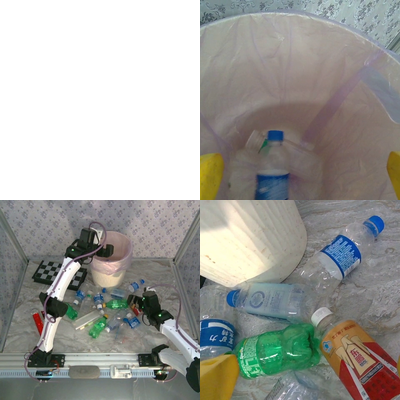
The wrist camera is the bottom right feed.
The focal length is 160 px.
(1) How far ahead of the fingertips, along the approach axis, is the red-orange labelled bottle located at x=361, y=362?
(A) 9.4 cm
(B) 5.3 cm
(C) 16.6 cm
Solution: B
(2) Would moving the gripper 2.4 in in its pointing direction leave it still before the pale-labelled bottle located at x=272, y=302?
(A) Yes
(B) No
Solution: A
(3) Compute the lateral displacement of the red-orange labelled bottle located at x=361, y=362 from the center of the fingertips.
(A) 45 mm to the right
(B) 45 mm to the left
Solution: A
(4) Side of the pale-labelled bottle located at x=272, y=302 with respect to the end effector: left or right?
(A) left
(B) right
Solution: A
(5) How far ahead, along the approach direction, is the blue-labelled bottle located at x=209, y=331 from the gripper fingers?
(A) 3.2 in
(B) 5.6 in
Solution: B
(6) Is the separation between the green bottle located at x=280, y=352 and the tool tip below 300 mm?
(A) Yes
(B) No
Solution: A
